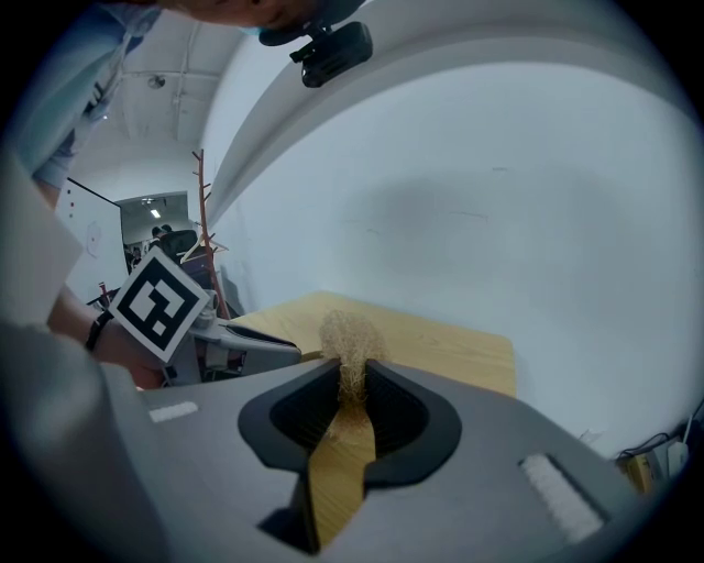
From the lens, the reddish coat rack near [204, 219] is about 0.874 m away.
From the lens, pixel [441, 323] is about 0.332 m away.
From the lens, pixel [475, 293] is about 0.275 m away.
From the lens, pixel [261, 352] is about 0.135 m away.
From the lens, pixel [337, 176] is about 0.422 m away.
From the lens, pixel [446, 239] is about 0.292 m away.
